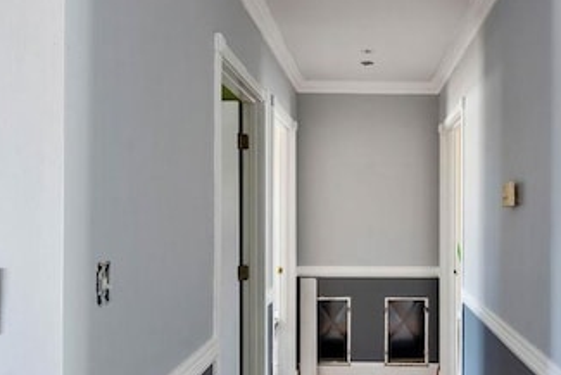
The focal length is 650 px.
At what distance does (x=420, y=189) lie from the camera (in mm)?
5287

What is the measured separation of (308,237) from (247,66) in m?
2.41

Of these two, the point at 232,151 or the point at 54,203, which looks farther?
the point at 232,151

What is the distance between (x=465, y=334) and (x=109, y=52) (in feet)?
9.44

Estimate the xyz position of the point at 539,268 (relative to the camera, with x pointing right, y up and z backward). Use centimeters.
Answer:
(87, -27, -209)

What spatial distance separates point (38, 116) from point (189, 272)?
95 cm

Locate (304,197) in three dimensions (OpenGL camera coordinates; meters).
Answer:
(0.21, -0.09, -5.39)

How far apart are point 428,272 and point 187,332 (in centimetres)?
348

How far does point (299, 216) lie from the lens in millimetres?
5380

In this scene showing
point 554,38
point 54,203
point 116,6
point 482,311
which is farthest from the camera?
point 482,311

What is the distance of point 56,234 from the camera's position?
128 centimetres

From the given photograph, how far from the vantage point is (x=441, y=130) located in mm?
5069

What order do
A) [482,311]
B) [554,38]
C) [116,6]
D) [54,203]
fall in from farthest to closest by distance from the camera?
[482,311] → [554,38] → [116,6] → [54,203]

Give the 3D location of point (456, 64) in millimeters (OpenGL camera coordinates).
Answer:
(1142, 794, -4145)

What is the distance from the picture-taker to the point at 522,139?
7.69 feet

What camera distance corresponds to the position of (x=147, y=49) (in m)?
1.77

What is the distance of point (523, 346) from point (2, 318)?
172 cm

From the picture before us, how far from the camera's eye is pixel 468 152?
3.63 m

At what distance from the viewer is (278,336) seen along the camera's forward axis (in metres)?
5.17

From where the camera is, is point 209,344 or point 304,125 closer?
point 209,344

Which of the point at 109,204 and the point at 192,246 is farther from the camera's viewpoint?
the point at 192,246

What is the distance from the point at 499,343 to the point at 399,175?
107 inches

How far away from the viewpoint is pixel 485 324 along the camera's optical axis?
3.03m
